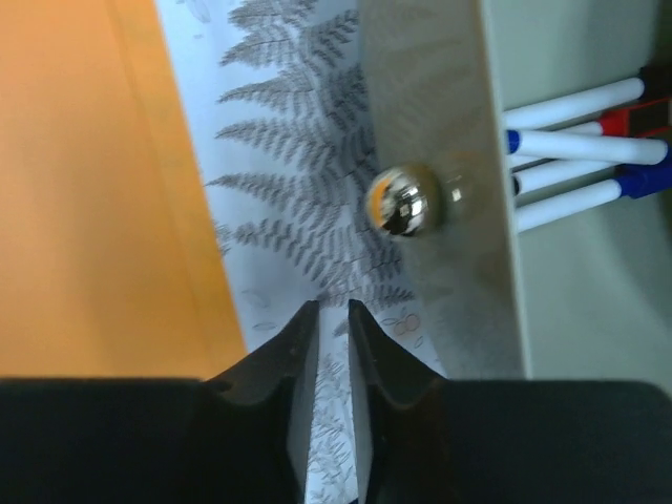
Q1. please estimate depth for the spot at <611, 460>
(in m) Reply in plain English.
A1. The spot at <611, 460> has a depth from the camera of 0.029 metres.

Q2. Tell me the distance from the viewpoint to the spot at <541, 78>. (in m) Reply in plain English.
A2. The depth of the spot at <541, 78> is 0.159 metres.

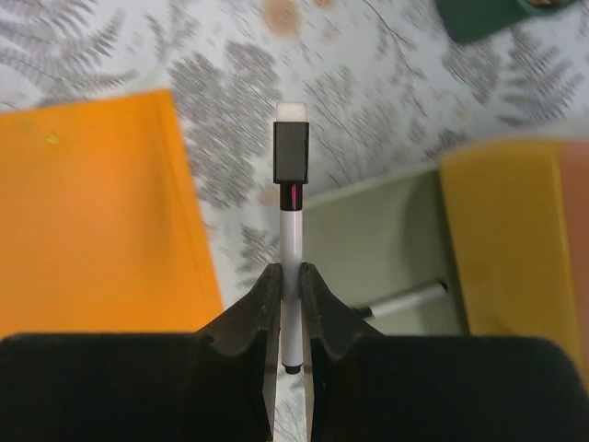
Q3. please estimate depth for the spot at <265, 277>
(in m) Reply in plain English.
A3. The spot at <265, 277> has a depth from the camera of 0.121 metres.

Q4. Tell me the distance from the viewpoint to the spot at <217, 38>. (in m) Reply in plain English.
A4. The depth of the spot at <217, 38> is 0.276 metres.

